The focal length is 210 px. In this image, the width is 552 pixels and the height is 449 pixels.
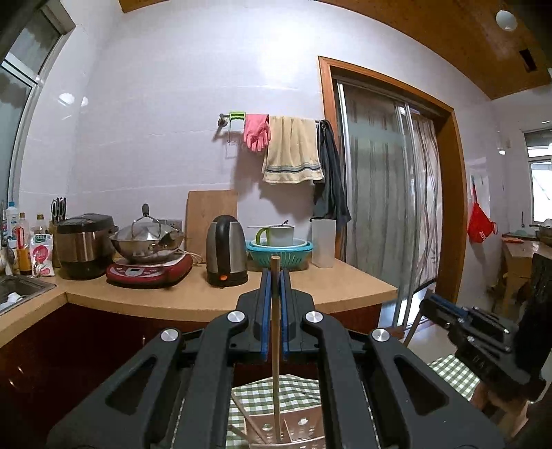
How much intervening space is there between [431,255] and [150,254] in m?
2.287

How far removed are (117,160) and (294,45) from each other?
1363 mm

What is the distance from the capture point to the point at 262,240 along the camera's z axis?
35.79 inches

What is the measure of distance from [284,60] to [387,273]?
1775 mm

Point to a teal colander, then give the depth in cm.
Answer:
(279, 250), 81.4 cm

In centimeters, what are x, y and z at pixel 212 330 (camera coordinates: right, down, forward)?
(-2.3, 3.9, 6.9)

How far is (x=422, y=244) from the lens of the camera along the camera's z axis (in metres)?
1.634

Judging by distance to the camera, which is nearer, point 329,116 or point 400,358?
point 400,358

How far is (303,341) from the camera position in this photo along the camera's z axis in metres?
0.070

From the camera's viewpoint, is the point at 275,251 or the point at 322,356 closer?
the point at 322,356

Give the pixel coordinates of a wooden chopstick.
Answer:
[275, 362]

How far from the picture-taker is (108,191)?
3.065 ft

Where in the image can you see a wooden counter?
(207, 297)

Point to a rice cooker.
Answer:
(85, 245)

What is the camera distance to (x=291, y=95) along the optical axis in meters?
1.096

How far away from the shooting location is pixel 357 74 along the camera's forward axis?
46.18 inches

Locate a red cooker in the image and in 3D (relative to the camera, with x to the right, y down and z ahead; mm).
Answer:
(150, 275), at (-407, 170, 594)

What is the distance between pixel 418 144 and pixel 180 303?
7.122ft

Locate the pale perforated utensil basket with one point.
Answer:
(293, 430)

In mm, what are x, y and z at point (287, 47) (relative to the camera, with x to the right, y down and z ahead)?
(81, -1189, 1080)

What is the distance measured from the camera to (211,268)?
68.2 cm

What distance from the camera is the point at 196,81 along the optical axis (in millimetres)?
997

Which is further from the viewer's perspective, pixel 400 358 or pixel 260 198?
pixel 260 198
